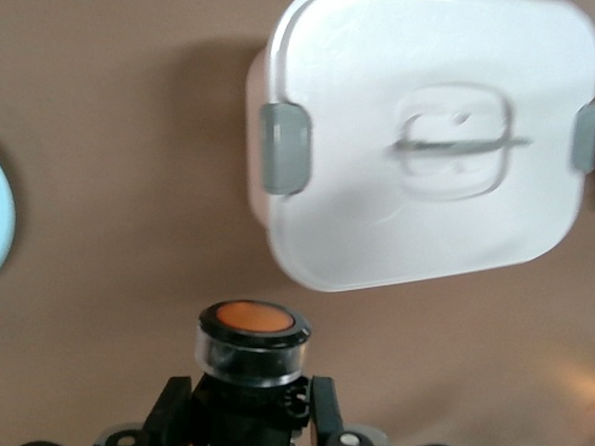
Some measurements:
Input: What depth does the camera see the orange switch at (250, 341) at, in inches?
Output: Around 5.3 inches.
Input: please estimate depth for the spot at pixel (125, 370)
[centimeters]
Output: Estimated at 48.6 centimeters.
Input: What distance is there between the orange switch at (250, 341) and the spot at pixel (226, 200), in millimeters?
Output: Around 370 millimeters.
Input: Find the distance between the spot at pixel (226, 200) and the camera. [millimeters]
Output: The depth is 494 millimeters.
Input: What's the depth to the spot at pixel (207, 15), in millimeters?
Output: 451 millimeters from the camera.
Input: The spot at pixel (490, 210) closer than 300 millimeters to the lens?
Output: no
